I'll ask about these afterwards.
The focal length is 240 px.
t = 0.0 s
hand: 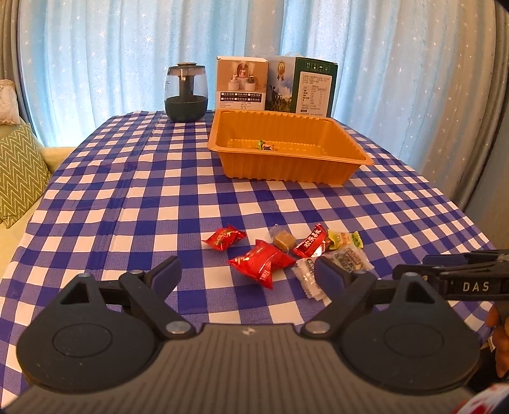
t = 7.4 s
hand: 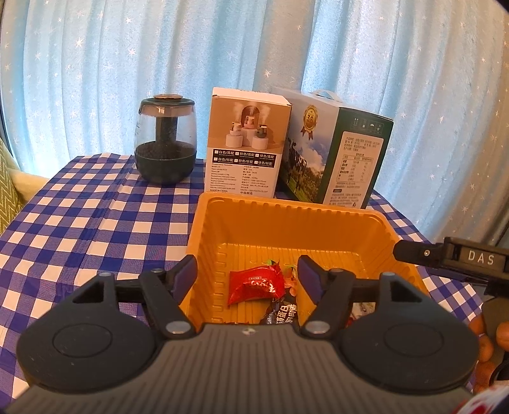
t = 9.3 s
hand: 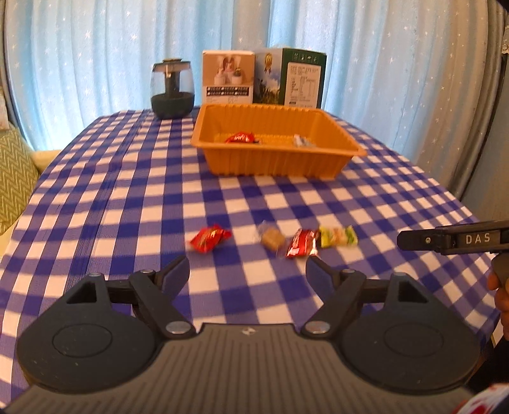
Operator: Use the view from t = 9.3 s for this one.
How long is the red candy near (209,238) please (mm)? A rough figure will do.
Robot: Approx. 38 millimeters
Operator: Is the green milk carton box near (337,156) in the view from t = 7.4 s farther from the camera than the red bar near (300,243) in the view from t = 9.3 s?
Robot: Yes
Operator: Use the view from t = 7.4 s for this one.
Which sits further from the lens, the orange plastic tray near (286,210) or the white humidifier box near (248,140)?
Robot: The white humidifier box
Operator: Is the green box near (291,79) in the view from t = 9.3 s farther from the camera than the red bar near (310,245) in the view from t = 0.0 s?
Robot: Yes
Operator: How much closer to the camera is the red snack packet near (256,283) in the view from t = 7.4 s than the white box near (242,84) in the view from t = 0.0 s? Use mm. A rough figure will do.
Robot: 329 millimeters
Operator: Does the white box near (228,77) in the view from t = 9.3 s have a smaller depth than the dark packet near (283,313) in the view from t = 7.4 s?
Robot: No
